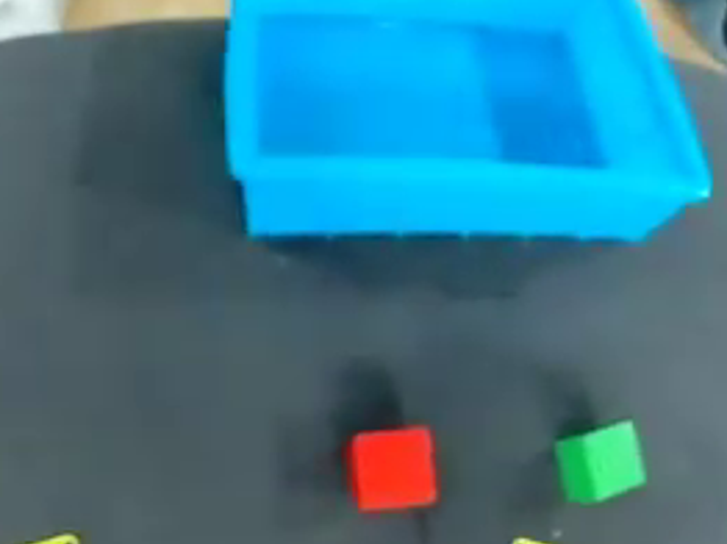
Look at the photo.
I'm wondering how far the red cube @ (x=395, y=464) is from the box @ (x=450, y=170).
119 mm

Any idea how wide the red cube @ (x=395, y=464) is?
35 mm

What distance is the red cube @ (x=395, y=464) from the camera at?
229 mm

